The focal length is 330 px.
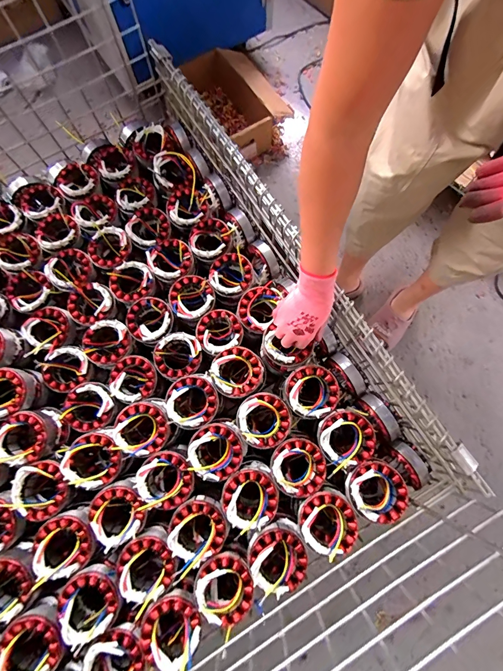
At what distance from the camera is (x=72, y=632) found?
0.45 m

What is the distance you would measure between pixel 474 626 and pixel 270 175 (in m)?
1.17

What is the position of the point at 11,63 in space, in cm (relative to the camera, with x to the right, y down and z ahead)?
(-40.5, -46.0, 55.1)

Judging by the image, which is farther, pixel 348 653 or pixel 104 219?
pixel 104 219

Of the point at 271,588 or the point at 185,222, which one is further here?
the point at 185,222

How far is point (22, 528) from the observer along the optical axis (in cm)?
52.3

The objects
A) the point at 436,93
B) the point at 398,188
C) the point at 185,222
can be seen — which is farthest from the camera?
the point at 185,222

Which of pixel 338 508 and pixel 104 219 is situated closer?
pixel 338 508

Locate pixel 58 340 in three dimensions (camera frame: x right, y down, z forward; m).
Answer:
(-0.369, 0.009, 0.624)

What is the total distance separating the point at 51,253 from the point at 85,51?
375 mm

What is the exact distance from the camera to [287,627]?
1.310 ft

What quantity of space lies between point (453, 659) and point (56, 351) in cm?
67.7

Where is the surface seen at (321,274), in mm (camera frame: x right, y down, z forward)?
(98, -86, 455)

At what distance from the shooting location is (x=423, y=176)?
52.9cm

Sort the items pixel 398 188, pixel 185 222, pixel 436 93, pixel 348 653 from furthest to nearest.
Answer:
pixel 185 222 > pixel 398 188 > pixel 436 93 > pixel 348 653

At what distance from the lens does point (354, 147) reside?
0.33m

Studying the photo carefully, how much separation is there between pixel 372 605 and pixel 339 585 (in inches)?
2.84

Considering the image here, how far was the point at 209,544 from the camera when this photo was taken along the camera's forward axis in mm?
491

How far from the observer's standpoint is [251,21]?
1091mm

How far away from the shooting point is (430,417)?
1.514 feet

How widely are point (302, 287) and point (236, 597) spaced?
0.47 meters

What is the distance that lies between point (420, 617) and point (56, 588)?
20.53 inches

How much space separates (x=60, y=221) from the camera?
0.70 m
